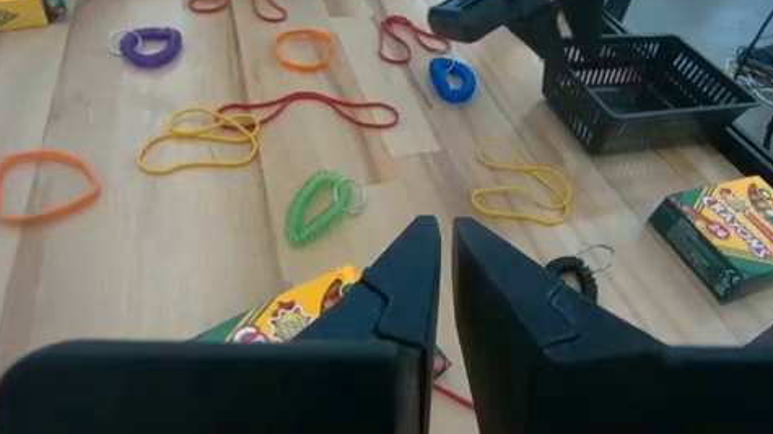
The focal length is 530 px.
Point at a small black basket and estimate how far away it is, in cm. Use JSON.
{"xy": [640, 96], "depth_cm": 50.8}
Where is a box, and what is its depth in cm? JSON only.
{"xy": [744, 239], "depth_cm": 34.2}
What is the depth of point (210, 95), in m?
0.412
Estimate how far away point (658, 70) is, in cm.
50.8
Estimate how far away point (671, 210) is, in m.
0.361
